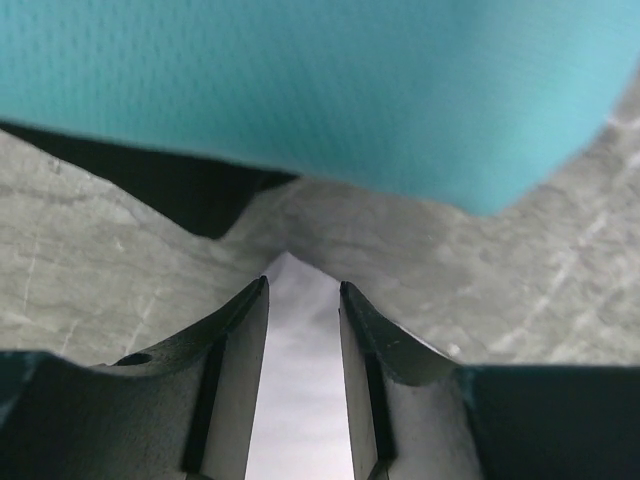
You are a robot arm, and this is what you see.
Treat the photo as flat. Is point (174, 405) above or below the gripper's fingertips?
below
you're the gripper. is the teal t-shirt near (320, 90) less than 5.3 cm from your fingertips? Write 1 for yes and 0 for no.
0
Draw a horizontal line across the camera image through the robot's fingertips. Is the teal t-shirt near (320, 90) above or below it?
above
